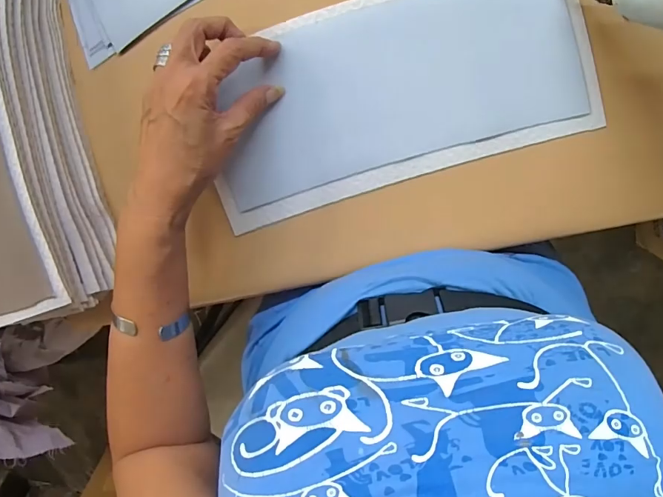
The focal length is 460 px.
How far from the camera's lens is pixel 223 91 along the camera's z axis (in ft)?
0.941

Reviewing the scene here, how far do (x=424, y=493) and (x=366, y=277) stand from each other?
16.3 centimetres

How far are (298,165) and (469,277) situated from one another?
0.138 meters

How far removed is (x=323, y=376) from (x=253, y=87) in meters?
0.191

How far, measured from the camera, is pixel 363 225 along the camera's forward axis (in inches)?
12.72

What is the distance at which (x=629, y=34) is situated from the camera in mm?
249

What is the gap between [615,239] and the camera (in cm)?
105.5

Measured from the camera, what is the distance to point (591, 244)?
1092 millimetres

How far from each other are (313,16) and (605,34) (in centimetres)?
20.5

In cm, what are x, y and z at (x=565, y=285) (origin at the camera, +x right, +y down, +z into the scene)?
(18.0, 2.8, 31.8)

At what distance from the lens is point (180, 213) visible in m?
0.258

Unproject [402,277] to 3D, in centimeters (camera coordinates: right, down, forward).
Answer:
(4.6, 1.9, 29.0)

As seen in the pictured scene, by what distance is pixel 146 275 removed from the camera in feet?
0.834

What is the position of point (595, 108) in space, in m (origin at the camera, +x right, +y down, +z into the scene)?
(0.185, -0.105, 0.277)

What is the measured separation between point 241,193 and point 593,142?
0.853 feet

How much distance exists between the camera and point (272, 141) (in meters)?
0.306

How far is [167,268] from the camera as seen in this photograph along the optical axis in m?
0.261

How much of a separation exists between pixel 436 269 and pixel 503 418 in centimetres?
12.8
